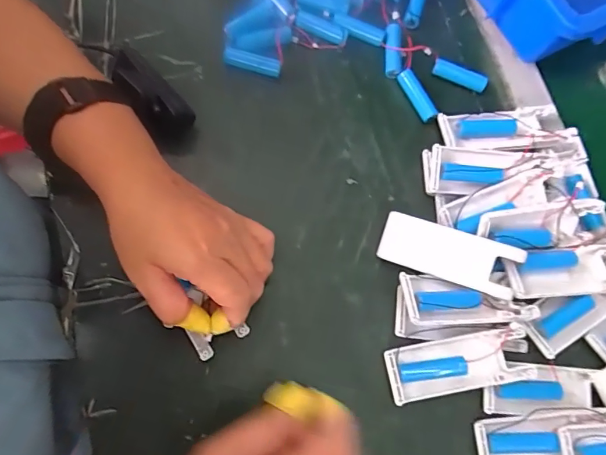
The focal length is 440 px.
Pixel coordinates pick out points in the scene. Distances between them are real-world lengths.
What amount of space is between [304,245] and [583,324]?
23.0 cm

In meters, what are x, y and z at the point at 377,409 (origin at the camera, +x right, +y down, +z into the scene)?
(0.055, 0.134, 0.322)

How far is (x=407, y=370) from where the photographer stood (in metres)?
0.327

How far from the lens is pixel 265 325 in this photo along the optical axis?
0.333m

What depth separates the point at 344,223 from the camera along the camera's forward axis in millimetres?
365

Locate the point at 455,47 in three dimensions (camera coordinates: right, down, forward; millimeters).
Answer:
(144, -171, 415)

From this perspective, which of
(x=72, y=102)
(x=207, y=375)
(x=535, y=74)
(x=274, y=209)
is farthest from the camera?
(x=535, y=74)

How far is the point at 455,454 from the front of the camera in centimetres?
32.4

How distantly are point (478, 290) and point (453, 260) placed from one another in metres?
0.027

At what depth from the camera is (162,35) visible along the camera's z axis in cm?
38.1

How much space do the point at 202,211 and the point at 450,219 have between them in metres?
0.195

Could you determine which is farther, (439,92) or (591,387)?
(439,92)

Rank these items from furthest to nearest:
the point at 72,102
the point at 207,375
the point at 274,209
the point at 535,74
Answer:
the point at 535,74, the point at 274,209, the point at 207,375, the point at 72,102

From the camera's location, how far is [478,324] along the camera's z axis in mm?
333

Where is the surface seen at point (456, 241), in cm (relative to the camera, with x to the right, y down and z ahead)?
(11.7, 1.1, 33.1)

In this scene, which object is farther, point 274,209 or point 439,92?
point 439,92

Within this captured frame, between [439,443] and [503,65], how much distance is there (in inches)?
13.43

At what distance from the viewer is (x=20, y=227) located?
292mm

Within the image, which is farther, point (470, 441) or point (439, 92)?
point (439, 92)

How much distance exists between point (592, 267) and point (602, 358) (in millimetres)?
72

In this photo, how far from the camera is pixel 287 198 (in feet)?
1.207

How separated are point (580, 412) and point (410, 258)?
167 mm

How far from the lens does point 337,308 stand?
34.5 centimetres
